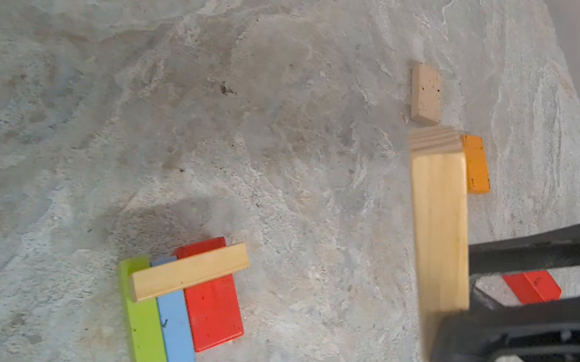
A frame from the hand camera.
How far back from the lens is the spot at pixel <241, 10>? 0.379 m
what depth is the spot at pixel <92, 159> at 0.312 m
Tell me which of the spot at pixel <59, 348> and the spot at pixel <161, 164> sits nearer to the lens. the spot at pixel <59, 348>
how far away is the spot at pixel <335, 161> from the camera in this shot 0.377 m
